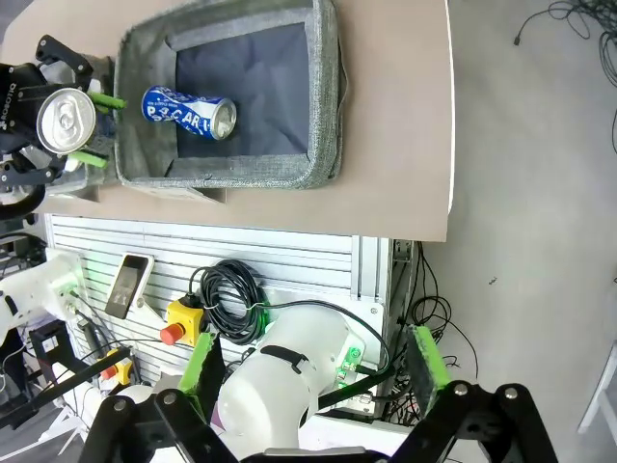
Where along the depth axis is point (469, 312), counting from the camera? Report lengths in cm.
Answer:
About 118.5 cm.
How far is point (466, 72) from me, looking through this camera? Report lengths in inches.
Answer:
About 40.1 in.
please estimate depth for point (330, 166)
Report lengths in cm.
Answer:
About 35.5 cm.
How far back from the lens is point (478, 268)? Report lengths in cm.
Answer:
About 114.2 cm.
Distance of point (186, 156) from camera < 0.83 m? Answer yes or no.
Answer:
Yes.
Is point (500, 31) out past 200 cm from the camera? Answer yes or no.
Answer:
No.
